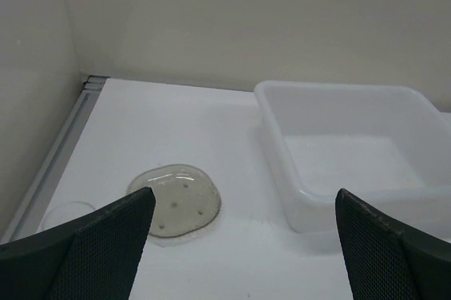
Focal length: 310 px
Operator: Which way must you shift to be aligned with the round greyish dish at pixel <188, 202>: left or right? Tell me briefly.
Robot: The round greyish dish at pixel <188, 202> is positioned to the gripper's left.
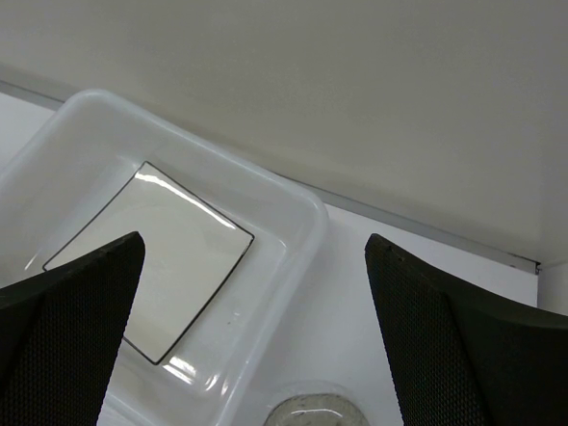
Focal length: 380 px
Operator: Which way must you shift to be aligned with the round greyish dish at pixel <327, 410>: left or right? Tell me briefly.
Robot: The round greyish dish at pixel <327, 410> is positioned to the gripper's right.
